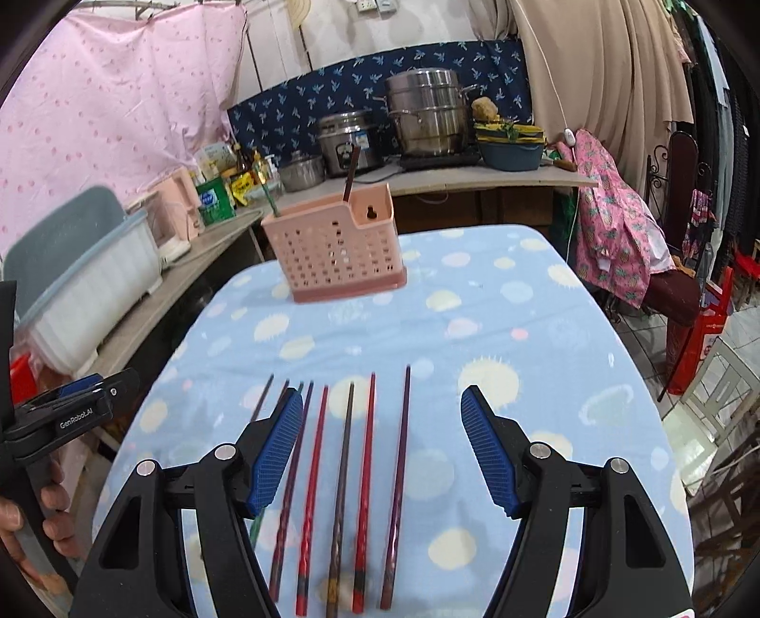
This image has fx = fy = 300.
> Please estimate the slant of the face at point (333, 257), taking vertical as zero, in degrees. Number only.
0
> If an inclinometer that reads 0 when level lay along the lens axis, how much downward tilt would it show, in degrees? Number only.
36
